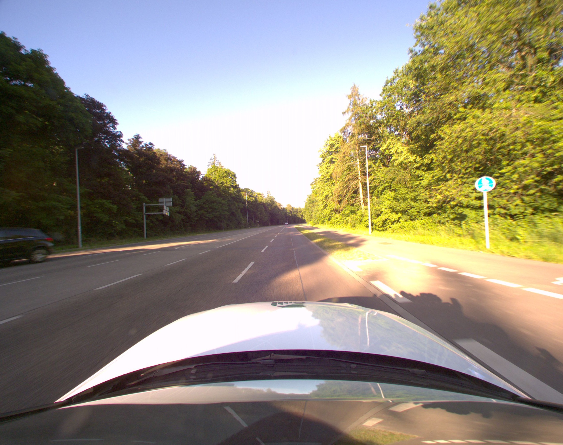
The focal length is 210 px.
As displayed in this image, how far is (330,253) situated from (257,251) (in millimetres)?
3968

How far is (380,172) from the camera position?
29796mm

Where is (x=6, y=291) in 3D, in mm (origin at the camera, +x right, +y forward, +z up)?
(-6770, 5112, -1674)

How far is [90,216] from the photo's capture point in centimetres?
2467

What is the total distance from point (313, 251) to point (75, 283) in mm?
9157

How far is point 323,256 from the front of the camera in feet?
32.2

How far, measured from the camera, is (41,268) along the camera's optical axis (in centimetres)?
827

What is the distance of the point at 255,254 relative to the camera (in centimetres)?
1047

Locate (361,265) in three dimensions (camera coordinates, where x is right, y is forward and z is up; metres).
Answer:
(2.65, 7.34, -1.53)

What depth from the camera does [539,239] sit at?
8239 millimetres

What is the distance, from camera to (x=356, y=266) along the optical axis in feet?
24.1

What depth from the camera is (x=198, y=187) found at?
143 ft

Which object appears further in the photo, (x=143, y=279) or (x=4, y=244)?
(x=4, y=244)

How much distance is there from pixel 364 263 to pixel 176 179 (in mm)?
41025

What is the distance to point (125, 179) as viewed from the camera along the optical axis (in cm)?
3341

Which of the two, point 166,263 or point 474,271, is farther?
point 166,263

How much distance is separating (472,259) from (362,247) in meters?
5.26

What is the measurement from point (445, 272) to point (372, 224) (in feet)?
60.0

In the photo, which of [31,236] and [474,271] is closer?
[474,271]

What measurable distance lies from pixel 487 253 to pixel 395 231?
948 centimetres

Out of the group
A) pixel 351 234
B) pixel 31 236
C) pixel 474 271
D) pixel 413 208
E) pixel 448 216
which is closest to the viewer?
pixel 474 271

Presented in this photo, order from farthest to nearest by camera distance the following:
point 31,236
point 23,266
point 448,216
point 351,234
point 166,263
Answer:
point 351,234, point 448,216, point 31,236, point 23,266, point 166,263

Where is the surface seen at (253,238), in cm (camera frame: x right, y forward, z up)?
(-334, 2195, -175)
